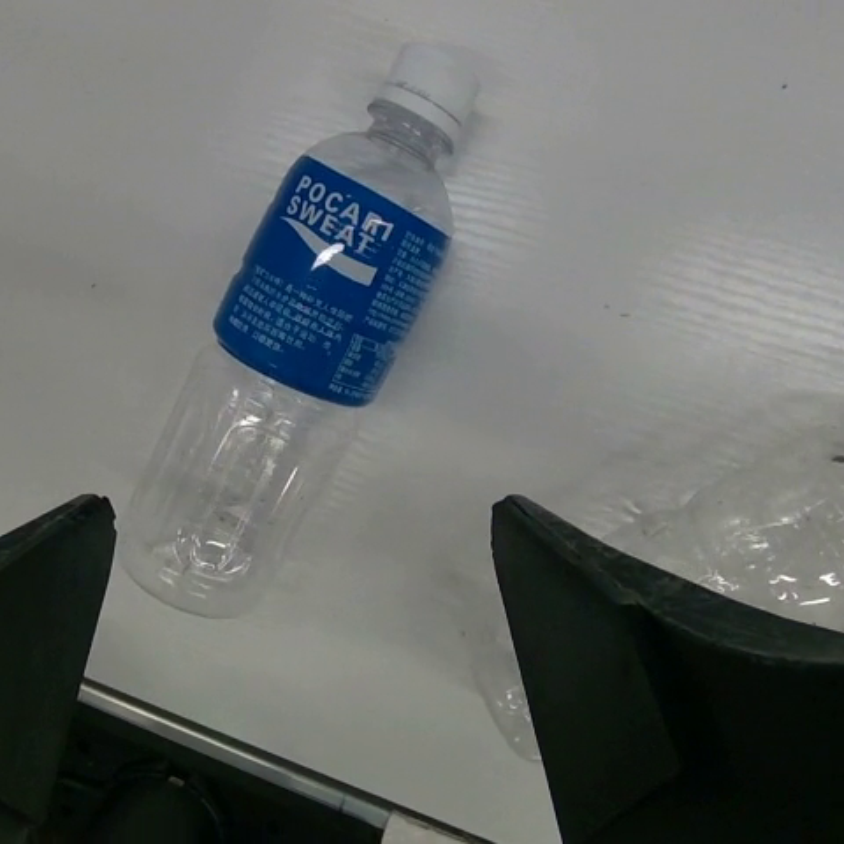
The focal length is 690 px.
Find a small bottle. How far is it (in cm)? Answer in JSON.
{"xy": [341, 262], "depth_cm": 21.4}
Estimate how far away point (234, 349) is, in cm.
22.8
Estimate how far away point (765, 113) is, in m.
0.235
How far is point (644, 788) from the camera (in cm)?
8.1
